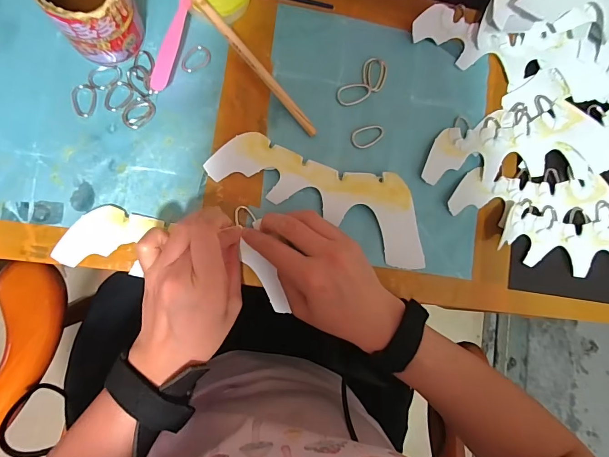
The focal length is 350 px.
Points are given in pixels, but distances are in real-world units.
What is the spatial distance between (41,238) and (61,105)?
0.391 ft

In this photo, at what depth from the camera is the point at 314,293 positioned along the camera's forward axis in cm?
27.9

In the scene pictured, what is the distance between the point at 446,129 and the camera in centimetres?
36.8

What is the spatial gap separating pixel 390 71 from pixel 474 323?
112.3cm

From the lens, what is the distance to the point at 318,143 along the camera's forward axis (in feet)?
1.126

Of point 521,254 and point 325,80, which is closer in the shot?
point 325,80

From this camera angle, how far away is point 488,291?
37.7cm

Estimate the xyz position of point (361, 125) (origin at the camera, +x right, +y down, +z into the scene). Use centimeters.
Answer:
(5.7, -10.4, 35.1)

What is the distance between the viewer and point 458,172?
0.368 meters

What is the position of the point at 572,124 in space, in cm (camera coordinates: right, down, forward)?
(29.1, -11.4, 39.1)

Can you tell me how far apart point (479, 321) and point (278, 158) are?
3.828 ft

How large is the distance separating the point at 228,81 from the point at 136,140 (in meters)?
0.101

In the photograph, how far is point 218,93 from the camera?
328 millimetres

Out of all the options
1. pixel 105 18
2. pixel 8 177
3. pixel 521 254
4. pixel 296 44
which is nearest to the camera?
pixel 105 18

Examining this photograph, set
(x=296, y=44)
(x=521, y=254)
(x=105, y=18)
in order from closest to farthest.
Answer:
(x=105, y=18) → (x=296, y=44) → (x=521, y=254)

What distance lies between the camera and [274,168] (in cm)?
33.1

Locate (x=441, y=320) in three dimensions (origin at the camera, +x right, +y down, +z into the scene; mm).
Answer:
(467, 313, 1225)

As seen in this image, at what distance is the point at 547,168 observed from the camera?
1.279 feet

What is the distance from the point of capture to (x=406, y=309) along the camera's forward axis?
0.316 metres

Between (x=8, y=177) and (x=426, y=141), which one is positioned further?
(x=426, y=141)

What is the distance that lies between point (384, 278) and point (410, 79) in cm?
20.7

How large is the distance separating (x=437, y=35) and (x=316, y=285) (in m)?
0.292

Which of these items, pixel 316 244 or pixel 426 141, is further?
pixel 426 141
